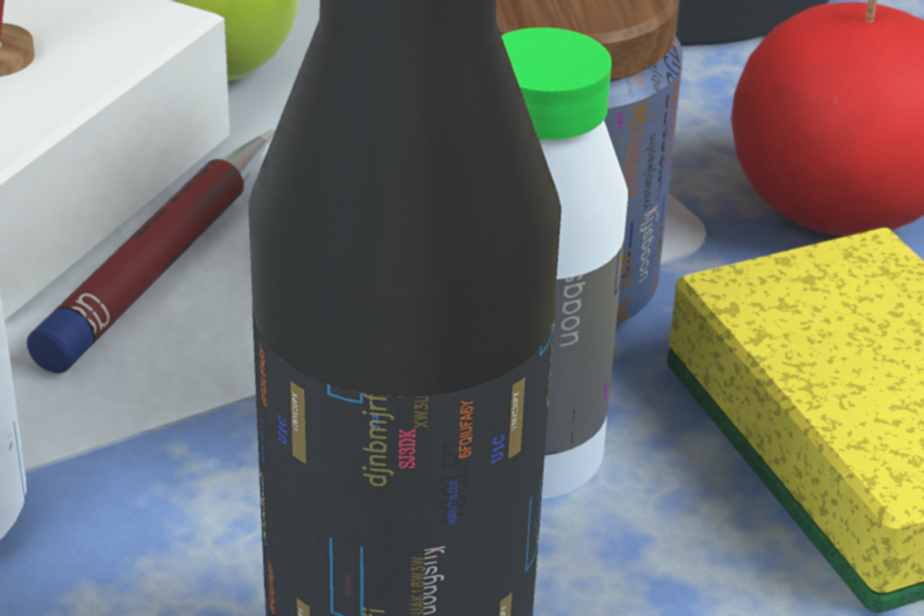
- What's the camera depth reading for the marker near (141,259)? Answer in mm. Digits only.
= 575
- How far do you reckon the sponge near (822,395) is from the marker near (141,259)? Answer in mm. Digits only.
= 201
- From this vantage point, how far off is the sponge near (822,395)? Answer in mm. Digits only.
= 506
